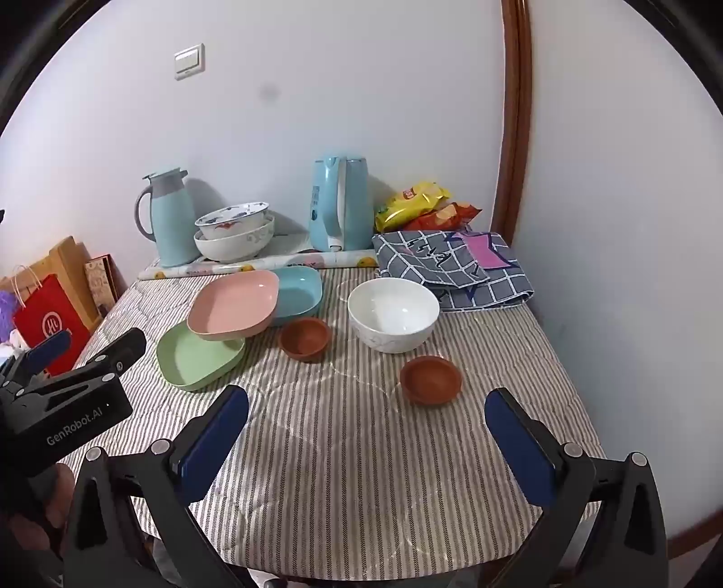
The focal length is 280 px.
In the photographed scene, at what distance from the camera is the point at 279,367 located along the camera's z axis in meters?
0.36

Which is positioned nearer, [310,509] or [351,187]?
[310,509]

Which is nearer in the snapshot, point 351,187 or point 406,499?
point 406,499

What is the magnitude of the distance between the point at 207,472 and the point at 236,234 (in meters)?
0.54

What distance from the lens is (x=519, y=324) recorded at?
1.392 feet

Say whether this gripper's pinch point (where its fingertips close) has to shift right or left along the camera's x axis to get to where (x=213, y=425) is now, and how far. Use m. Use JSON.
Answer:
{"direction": "left", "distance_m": 0.053}

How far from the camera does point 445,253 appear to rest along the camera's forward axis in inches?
19.64

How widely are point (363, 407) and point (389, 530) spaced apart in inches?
5.83

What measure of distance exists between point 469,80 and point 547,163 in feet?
0.91

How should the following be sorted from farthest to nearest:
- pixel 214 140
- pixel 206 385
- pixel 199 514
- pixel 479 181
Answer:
pixel 479 181 > pixel 214 140 > pixel 206 385 > pixel 199 514

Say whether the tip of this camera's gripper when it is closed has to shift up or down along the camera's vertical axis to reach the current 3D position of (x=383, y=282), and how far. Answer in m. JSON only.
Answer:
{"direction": "up", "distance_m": 0.075}

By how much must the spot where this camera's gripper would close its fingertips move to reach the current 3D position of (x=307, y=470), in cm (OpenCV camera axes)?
(-6.3, 13.1, 12.0)

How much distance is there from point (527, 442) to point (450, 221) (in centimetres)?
49.4

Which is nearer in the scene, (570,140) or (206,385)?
(206,385)

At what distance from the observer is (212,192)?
0.61 meters

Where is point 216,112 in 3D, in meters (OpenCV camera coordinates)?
(-0.368, -0.477, 0.479)

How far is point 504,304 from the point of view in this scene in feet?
1.49

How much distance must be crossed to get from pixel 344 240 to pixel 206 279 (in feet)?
1.02

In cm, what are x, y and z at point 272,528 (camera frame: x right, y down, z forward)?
(-9.2, 21.3, 19.5)

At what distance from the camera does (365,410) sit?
309 mm

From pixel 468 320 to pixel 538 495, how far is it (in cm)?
39.3

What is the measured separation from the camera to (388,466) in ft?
0.84

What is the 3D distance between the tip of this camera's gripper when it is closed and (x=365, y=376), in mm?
225

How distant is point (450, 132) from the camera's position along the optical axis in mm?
566

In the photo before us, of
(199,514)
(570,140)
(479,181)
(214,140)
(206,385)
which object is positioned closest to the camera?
(199,514)

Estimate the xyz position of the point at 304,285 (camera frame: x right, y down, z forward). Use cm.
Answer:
(-11.4, -4.2, 49.4)

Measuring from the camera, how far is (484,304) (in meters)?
0.45
